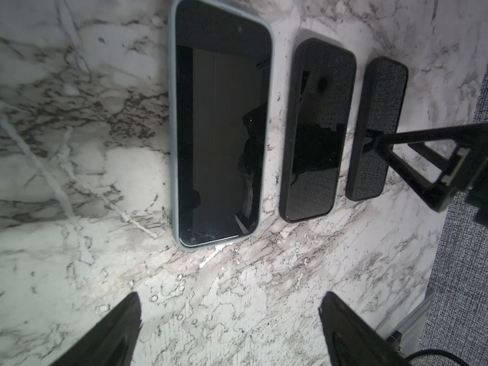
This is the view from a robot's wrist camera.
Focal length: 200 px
[request] how far left or right do the fingers have to go to be in line with the black phone case located at column 386, row 73
Answer in centimeters. Count right as positive.
[reply] 17.8
[request] How far in front of the end effector tip, along its axis, is the black phone case located at column 386, row 73 in centimeters?
[reply] 19.2
[request] In the gripper's frame of reference, is the black phone case located at column 386, row 73 up or down from the jaws' axis, and how much in centimeters? Positive means up.
[reply] 9.2
